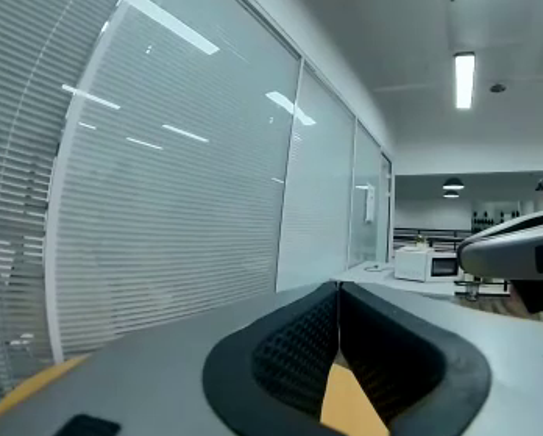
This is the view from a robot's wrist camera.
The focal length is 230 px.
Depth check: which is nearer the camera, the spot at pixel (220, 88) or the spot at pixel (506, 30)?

That's the spot at pixel (220, 88).

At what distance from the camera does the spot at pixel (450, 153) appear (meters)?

Looks like 3.62 m.

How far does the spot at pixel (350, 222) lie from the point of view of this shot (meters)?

Its depth is about 2.37 m.

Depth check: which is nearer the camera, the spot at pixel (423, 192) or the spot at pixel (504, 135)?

The nearer one is the spot at pixel (504, 135).

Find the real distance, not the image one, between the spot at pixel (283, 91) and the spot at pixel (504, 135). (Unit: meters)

Roughly 4.67 m in a straight line.

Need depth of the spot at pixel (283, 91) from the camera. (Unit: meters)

1.42 m, roughly.

